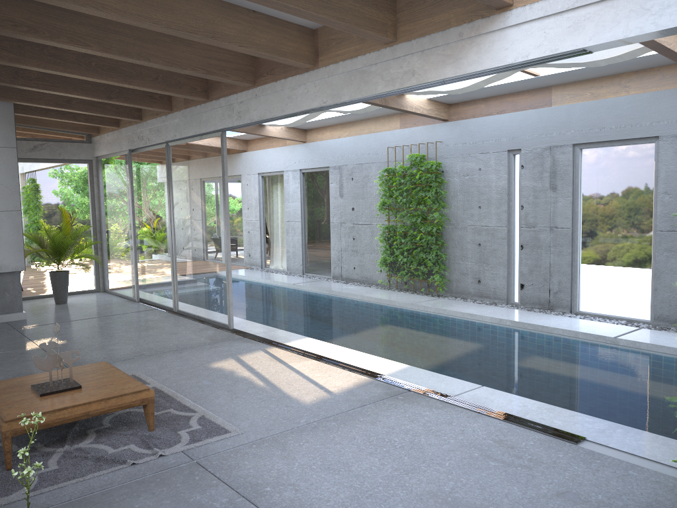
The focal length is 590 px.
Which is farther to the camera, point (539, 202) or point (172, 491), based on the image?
point (539, 202)

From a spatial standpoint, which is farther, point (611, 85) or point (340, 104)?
point (611, 85)

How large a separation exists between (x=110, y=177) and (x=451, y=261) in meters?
6.66

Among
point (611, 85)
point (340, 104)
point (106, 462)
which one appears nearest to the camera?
point (106, 462)

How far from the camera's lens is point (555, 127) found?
8.64 meters

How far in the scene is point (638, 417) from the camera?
4.81 m

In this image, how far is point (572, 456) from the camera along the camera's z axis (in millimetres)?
3992

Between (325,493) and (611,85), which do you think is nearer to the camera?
(325,493)

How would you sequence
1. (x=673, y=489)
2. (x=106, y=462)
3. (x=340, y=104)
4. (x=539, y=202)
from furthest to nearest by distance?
(x=539, y=202)
(x=340, y=104)
(x=106, y=462)
(x=673, y=489)

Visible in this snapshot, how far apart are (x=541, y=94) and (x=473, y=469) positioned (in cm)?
671

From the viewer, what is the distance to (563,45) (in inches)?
156

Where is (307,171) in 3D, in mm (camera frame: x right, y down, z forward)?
(-722, -1892, 13474)

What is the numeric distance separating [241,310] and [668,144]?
6769 mm

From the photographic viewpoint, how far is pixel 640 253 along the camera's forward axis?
7.90m

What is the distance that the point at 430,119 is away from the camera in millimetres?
10607

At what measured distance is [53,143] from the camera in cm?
1129

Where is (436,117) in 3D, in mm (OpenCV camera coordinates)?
(1685, -2343, 10063)

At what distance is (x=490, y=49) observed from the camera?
4.42 meters

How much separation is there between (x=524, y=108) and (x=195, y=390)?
659 centimetres

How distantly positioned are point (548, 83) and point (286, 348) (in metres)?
5.43

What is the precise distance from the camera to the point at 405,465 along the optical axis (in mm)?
3897

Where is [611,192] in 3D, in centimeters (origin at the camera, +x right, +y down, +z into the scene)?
(380, -85, 814)

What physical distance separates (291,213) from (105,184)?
428cm
